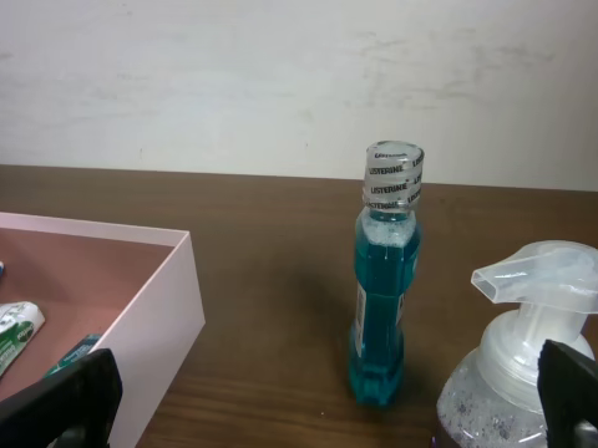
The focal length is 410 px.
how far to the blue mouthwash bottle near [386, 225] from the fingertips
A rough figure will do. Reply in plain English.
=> From the end effector fingertips to the blue mouthwash bottle near [386, 225] it is 133mm.
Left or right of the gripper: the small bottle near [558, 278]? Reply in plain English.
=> Measured against the claw, the small bottle near [558, 278] lies right.
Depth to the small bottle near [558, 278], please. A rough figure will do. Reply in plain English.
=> The camera sees the small bottle near [558, 278] at a depth of 138mm.
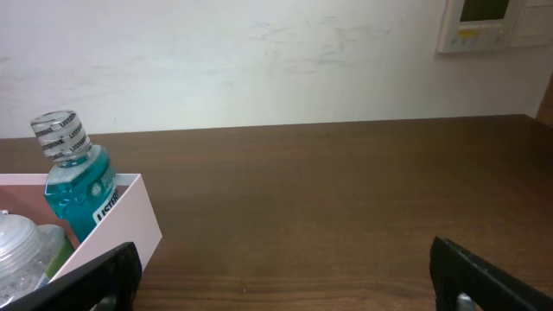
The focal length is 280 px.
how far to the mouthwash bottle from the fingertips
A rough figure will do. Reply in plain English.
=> From the end effector fingertips to the mouthwash bottle it is 201mm.
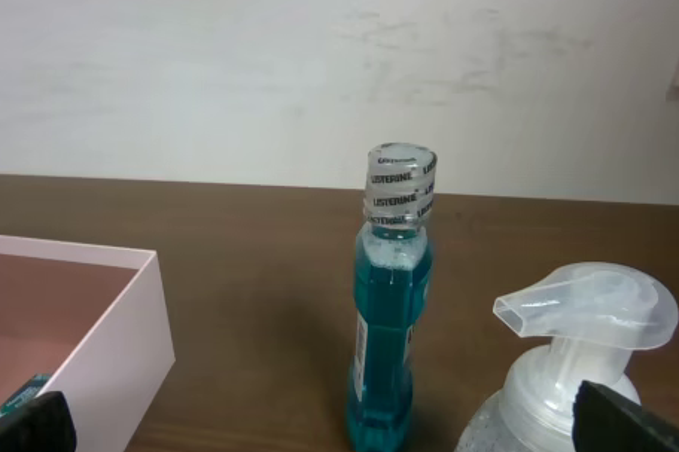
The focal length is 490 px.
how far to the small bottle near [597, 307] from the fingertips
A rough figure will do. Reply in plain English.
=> From the end effector fingertips to the small bottle near [597, 307] it is 97mm.
